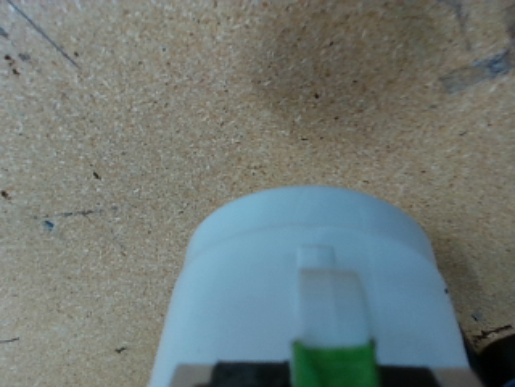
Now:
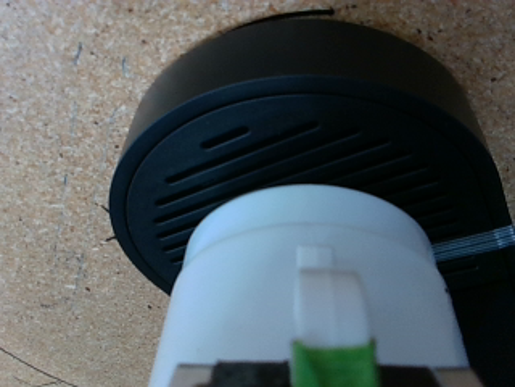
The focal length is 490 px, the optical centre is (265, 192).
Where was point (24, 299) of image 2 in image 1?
out of view
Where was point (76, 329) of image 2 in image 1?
out of view
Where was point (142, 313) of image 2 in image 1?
out of view
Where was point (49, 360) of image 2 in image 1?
out of view
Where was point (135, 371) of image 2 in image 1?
out of view
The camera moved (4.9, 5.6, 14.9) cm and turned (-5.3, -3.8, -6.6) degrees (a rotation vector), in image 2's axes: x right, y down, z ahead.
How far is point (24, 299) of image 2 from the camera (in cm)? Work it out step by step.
Match in image 1: out of view, so can't triangulate
Depth ≈ 24.8 cm
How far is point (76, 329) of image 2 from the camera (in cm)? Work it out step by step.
Match in image 1: out of view, so can't triangulate
Depth ≈ 26.9 cm
